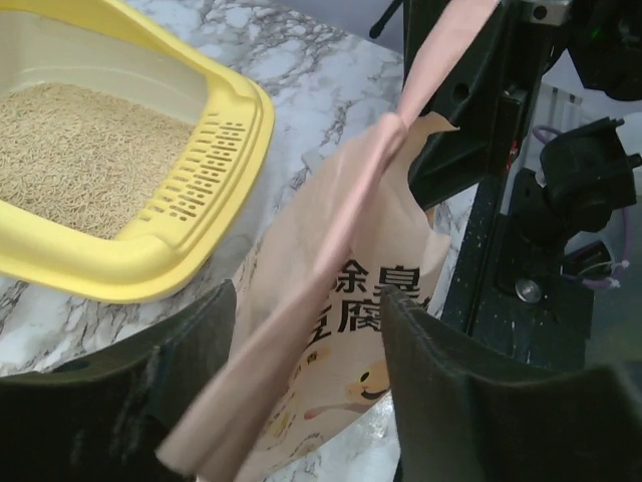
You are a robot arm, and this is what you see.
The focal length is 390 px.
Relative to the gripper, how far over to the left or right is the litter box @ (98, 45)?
Left by 24.5 cm
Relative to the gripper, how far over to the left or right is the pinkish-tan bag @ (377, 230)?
Right by 2.6 cm
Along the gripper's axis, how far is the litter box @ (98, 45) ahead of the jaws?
37.0 cm
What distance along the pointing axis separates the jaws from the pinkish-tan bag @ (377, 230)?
1.6 cm
